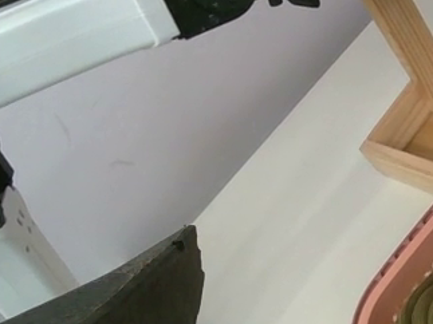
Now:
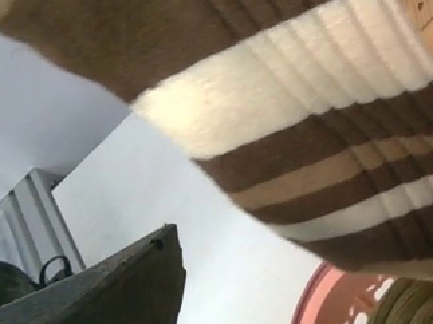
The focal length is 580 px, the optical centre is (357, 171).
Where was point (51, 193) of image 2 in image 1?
hidden
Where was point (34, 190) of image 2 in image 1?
hidden
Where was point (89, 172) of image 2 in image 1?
hidden
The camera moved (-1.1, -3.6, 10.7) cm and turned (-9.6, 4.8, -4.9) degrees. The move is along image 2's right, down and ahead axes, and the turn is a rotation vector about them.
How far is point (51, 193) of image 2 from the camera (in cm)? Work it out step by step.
Match in image 1: hidden, so can't triangulate
Estimated depth ≈ 72.5 cm
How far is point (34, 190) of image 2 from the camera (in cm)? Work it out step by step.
Match in image 1: hidden, so can't triangulate
Estimated depth ≈ 73.8 cm
